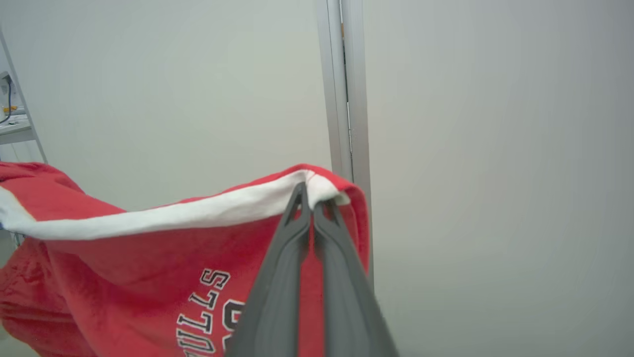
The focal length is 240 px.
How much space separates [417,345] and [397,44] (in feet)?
2.02

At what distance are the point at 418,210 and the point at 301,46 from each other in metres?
0.35

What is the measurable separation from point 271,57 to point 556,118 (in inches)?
17.76

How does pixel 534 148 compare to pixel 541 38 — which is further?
pixel 534 148

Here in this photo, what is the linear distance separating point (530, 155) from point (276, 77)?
0.43 meters

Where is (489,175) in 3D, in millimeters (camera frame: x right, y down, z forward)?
(280, -1, 387)

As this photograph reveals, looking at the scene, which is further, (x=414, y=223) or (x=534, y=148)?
(x=414, y=223)

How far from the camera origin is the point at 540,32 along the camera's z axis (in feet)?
1.01

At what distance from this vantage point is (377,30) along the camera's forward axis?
361 mm

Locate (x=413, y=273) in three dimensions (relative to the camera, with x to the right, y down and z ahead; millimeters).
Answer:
(197, 195, 486)

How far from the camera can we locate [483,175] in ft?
1.28

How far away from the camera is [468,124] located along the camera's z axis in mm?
369

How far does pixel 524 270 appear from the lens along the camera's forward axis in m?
0.42

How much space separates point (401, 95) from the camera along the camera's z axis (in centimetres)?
38.0

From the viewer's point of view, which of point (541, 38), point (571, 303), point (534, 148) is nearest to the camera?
point (541, 38)

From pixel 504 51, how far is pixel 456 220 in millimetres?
270

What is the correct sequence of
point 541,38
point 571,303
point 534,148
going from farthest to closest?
point 571,303
point 534,148
point 541,38

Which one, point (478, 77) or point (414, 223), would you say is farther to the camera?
point (414, 223)

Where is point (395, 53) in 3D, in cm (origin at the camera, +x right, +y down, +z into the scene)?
(12.0, -18.5, 36.4)

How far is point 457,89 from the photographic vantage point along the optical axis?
0.36 metres

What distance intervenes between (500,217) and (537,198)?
0.06 metres

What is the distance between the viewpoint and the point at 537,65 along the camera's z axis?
323mm

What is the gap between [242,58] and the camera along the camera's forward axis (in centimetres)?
43.3
